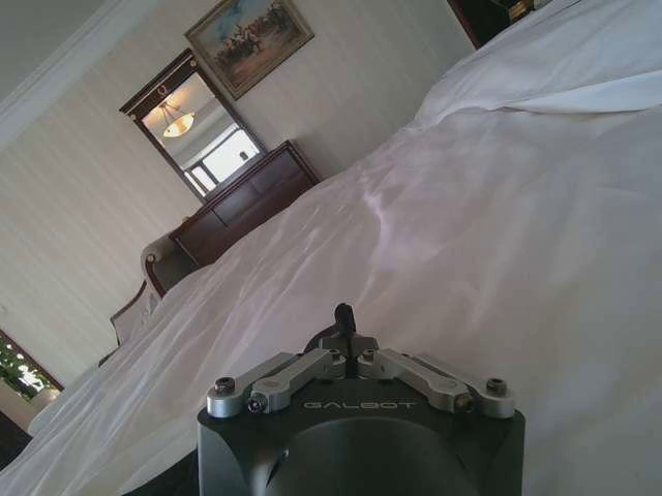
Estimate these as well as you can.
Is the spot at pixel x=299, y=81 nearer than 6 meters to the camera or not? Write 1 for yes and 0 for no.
1
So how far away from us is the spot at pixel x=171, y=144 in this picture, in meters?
3.28
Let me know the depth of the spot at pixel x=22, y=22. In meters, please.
2.55
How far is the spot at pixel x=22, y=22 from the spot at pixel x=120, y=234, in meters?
1.62
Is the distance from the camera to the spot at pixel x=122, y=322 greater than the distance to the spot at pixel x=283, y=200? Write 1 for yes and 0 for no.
1
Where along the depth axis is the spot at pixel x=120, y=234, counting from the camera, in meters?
3.50
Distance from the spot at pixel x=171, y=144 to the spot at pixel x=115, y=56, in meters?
0.77
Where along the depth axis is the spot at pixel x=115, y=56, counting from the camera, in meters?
3.12
